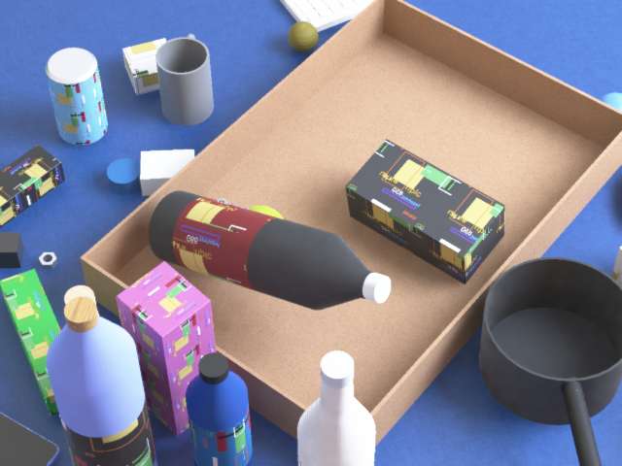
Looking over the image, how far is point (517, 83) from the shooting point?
184.5cm

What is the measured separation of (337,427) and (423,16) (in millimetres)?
773

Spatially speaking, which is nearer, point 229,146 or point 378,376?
point 378,376

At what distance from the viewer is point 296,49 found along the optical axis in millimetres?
1927

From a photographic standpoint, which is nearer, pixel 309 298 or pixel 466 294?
pixel 309 298

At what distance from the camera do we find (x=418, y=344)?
162.1cm

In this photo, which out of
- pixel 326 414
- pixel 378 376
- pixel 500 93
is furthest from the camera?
pixel 500 93

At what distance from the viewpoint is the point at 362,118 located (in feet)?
6.082

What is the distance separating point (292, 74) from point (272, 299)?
0.324m

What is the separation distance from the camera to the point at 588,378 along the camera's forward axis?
1480 millimetres

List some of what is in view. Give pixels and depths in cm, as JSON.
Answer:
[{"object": "box", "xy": [426, 211], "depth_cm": 165.6}, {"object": "pot", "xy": [554, 340], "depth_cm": 162.2}]

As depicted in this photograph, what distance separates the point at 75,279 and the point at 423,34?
59.7 cm

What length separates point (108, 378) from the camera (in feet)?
4.288

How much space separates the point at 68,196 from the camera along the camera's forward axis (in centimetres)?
177.3

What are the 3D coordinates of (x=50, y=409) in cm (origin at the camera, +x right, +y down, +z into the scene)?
(-29.5, 19.9, 155.3)

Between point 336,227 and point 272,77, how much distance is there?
0.287 metres

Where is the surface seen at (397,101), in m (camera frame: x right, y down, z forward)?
(0.119, -0.180, 1.874)

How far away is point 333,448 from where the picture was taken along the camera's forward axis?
1.303 meters
